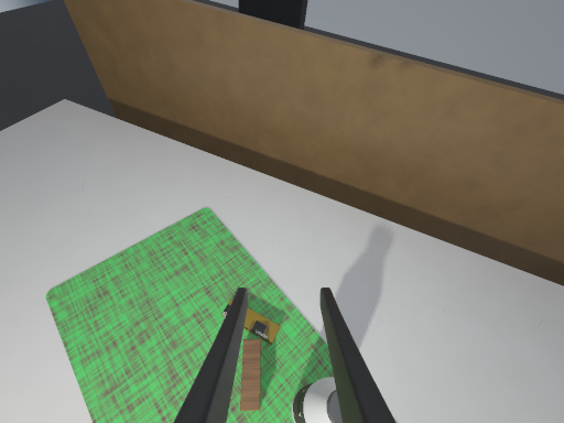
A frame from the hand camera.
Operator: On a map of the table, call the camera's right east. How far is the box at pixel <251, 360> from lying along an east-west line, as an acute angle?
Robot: About 88 degrees
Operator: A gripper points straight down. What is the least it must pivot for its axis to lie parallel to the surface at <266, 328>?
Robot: About 90 degrees
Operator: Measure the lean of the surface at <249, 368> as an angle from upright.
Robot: About 90 degrees
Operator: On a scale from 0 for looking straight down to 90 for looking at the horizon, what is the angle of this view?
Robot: About 38 degrees
